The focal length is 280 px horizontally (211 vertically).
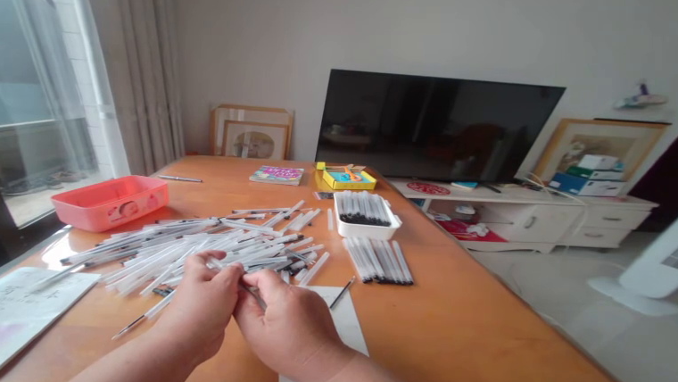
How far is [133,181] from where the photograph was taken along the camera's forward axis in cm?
63.8

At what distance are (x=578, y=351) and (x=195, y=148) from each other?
189.9 cm

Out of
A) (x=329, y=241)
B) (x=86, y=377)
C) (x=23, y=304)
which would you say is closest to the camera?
(x=86, y=377)

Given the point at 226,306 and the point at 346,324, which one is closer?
the point at 226,306

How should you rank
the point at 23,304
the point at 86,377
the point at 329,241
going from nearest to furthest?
the point at 86,377
the point at 23,304
the point at 329,241

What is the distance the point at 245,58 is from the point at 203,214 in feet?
4.69

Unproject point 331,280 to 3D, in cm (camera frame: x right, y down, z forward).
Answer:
(-1.5, 18.9, 45.4)

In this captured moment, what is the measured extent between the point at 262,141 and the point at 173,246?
1377 millimetres

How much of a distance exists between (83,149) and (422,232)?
156.2 centimetres

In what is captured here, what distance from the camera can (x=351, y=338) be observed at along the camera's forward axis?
13.99 inches

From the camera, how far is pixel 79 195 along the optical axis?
1.725 feet

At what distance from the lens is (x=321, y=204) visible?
773 mm

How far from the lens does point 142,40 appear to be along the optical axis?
916 mm

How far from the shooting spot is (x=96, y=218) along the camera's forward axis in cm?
45.9

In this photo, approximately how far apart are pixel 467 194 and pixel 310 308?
6.314ft

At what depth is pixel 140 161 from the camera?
3.525 ft

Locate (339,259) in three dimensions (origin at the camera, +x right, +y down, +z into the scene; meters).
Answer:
(-0.002, 0.168, 0.530)

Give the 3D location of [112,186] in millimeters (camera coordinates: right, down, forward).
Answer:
(-548, -16, 602)

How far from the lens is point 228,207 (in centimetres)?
68.5

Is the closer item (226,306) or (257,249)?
(226,306)

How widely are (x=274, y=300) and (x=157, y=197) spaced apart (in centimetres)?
49.6

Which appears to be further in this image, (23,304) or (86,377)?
(23,304)

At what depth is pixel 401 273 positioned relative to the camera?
0.51m
